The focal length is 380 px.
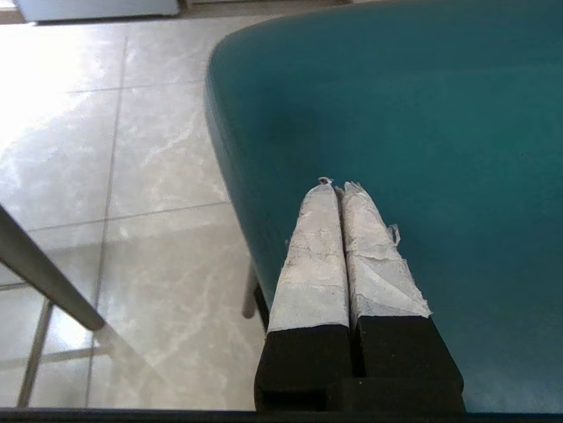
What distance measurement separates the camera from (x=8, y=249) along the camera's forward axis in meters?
0.520

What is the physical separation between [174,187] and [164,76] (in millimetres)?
567

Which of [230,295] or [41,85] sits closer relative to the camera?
[230,295]

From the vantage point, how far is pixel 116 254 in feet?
2.969

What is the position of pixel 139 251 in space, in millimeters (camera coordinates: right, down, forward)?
(-334, 93, 913)

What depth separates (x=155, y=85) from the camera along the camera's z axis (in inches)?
53.80

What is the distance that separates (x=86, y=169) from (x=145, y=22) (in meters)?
0.911

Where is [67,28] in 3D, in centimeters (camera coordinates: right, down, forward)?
(-88.4, -75.7, 161.1)

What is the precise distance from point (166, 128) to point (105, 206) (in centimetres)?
34.0

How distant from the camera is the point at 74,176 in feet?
3.522

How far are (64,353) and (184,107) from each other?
0.829 metres

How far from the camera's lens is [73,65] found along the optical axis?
4.707 feet

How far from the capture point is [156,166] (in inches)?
43.28

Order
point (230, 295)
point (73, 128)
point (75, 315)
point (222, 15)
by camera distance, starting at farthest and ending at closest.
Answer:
1. point (222, 15)
2. point (73, 128)
3. point (230, 295)
4. point (75, 315)

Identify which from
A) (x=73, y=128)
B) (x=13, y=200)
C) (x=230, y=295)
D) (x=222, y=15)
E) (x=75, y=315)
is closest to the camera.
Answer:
(x=75, y=315)

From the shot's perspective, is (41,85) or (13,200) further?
(41,85)

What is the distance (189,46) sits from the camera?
1.546m

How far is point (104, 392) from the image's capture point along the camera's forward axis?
0.709 meters

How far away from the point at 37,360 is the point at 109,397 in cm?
15.5

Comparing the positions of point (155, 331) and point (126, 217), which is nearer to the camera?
point (155, 331)

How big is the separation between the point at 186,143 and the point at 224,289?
52.0cm

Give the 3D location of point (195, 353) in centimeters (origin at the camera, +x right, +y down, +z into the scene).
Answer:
(-17.1, 28.1, 75.9)

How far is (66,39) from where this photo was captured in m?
1.555
